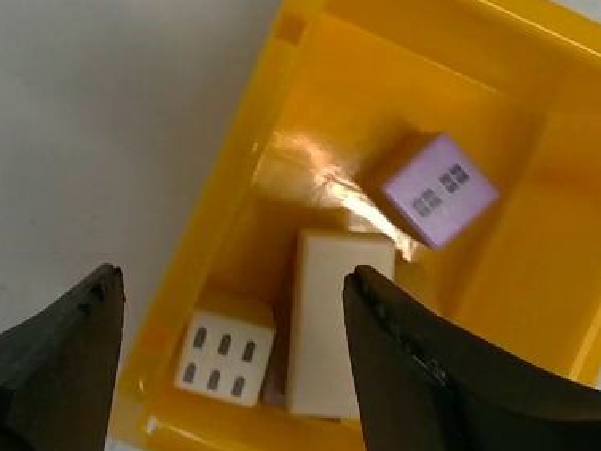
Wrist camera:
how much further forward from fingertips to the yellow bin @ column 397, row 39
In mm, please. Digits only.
104
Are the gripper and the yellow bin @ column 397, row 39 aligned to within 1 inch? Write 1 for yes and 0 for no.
0
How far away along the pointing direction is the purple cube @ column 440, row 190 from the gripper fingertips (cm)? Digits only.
5.3
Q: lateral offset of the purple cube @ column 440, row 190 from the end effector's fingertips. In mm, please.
69 to the right
